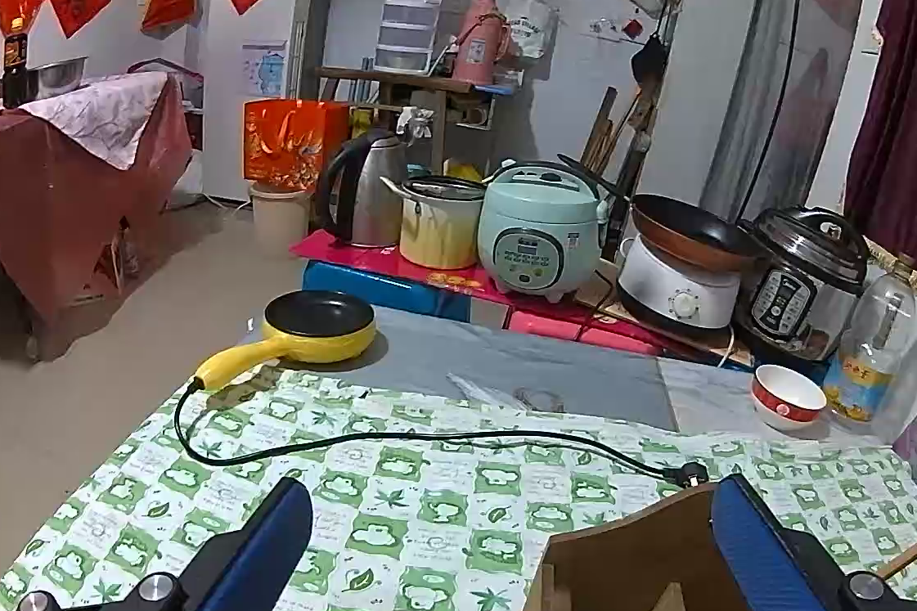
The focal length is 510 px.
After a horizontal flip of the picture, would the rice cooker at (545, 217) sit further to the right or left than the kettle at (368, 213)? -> Left.
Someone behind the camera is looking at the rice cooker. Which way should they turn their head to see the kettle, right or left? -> Left.
